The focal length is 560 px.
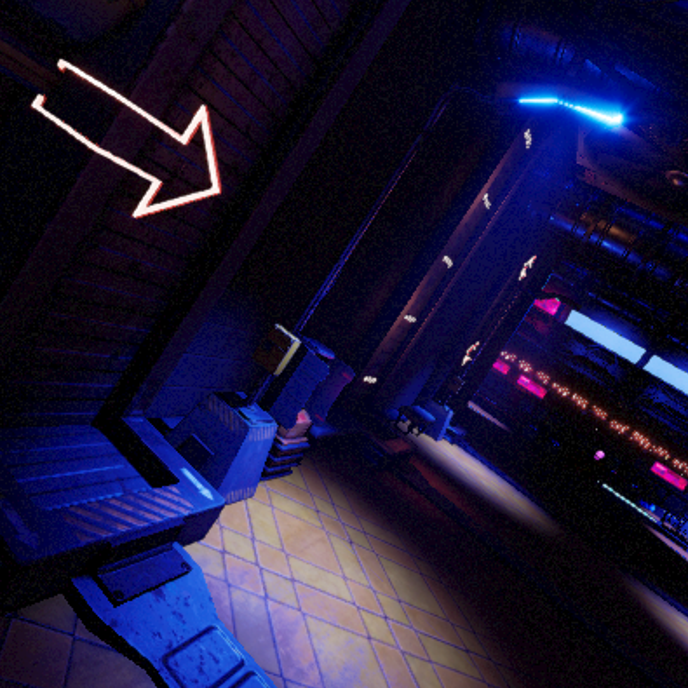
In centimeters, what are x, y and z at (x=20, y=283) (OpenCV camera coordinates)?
(-247, -48, 409)

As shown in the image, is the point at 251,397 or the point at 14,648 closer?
the point at 14,648

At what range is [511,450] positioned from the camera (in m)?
28.7

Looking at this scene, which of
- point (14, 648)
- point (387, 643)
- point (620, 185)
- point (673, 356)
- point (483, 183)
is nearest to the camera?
point (14, 648)

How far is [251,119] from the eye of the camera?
17.4 ft

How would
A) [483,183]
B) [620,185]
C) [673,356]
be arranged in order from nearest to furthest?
[483,183], [620,185], [673,356]

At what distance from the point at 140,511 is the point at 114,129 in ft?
10.5

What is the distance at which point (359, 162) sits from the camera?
7840 millimetres

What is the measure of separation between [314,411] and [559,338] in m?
32.3

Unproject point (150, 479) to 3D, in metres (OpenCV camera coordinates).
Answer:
(-2.03, 1.36, 5.94)

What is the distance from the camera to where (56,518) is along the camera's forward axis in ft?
14.0

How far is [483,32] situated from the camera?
799cm

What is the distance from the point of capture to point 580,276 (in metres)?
35.7

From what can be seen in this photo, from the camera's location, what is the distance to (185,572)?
16.8ft

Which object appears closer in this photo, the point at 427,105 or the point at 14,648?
the point at 14,648

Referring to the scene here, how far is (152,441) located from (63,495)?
1.32 metres

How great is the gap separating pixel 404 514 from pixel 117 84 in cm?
881

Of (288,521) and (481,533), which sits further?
(481,533)

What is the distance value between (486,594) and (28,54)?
9630mm

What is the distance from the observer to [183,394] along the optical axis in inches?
306

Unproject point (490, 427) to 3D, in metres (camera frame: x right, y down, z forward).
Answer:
(7.99, 4.32, 32.27)

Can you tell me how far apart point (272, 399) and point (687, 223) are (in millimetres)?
10862

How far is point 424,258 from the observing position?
1195 cm
